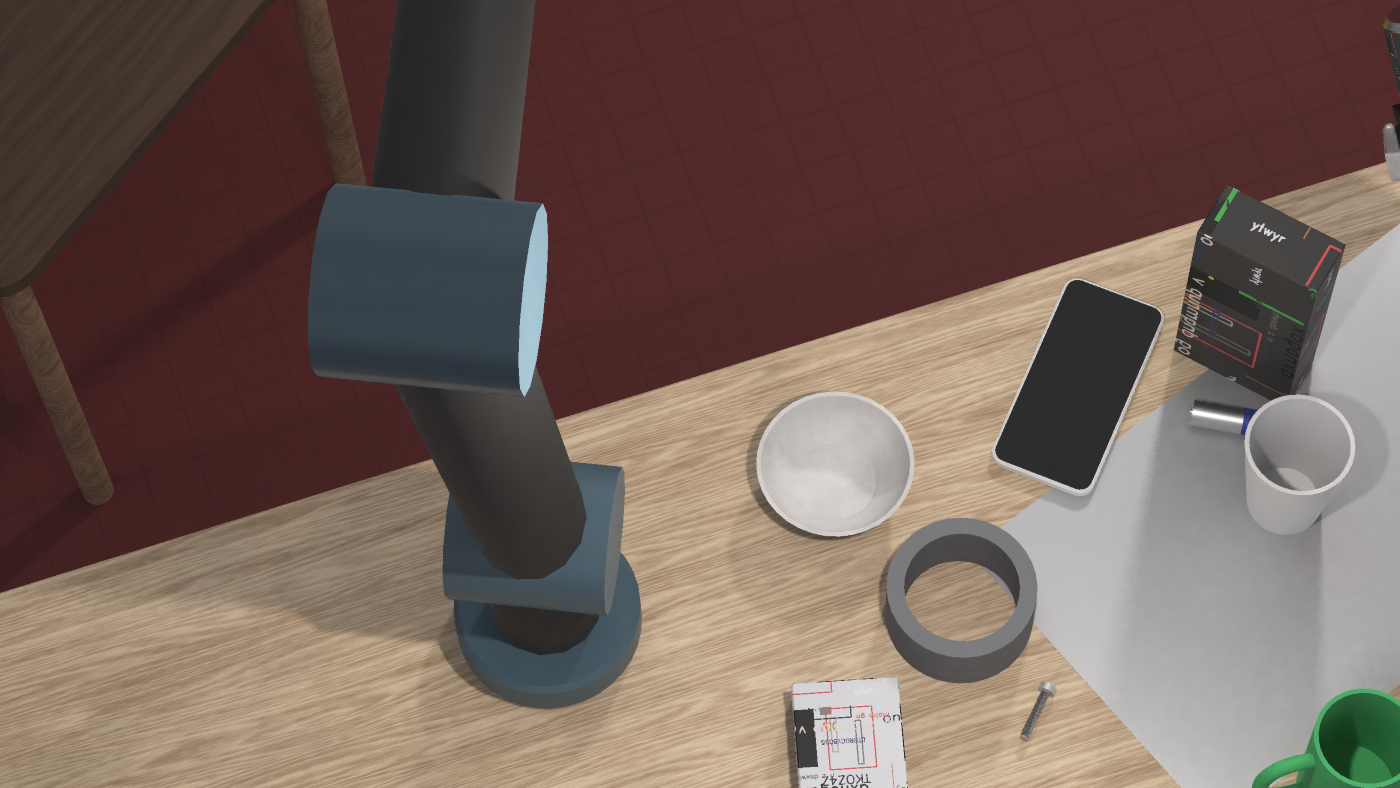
Where along the depth axis is the cup at 1295,461, counting from the camera?
A: 397cm B: 260cm
Answer:
B
How far back from the lens is the bowl at 835,464?
A: 557cm B: 180cm C: 262cm D: 382cm
Answer:
C
depth of the spot at pixel 882,219 relative to the spot at pixel 1025,693, how much more
A: 61cm B: 106cm
Answer:
B
Compute the depth of the bolt at 1038,706 in camera coordinates.
A: 254cm B: 957cm C: 493cm
Answer:
A
Camera distance of the spot at pixel 749,440?
A: 702cm B: 264cm C: 430cm
Answer:
B
From the camera, how far is the spot at pixel 1317,727?
A: 243cm B: 125cm
Answer:
A
